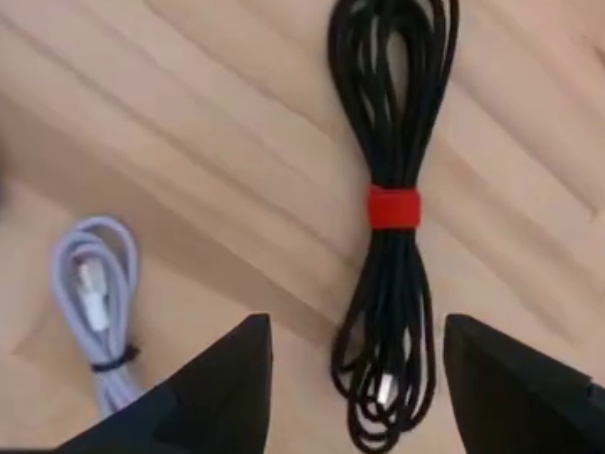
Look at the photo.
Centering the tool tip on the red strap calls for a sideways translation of 2.2 centimetres to the right.
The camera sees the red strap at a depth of 22.5 centimetres.
